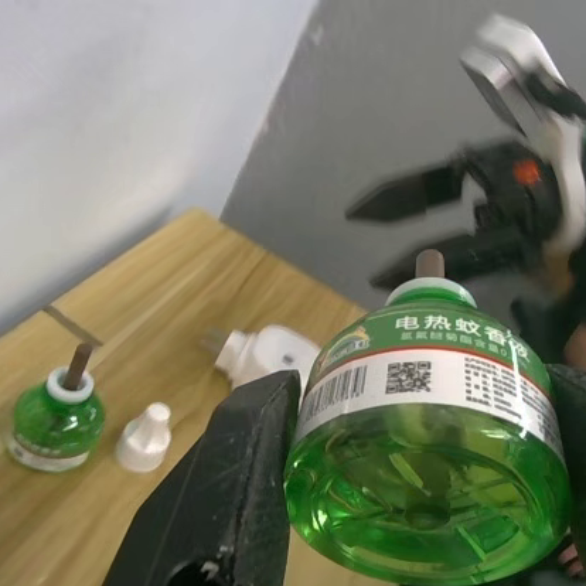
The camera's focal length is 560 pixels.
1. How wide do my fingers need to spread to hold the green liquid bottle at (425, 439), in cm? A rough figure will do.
5 cm
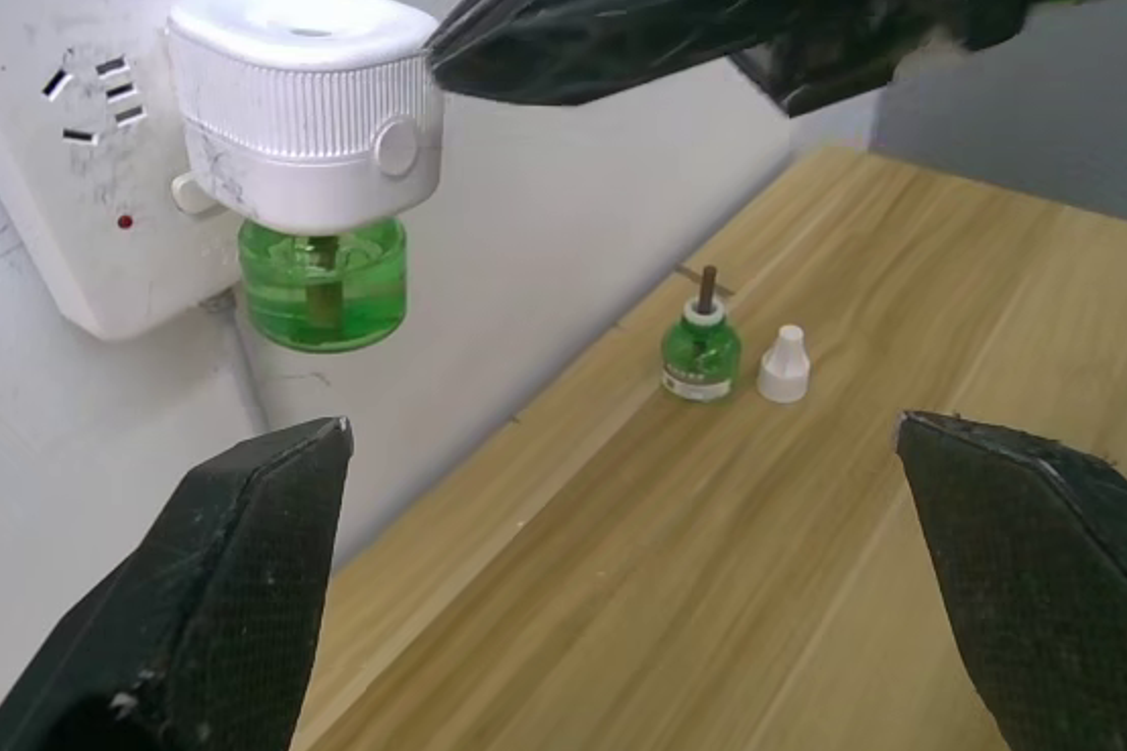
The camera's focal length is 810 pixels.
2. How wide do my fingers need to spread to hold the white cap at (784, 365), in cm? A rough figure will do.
3 cm
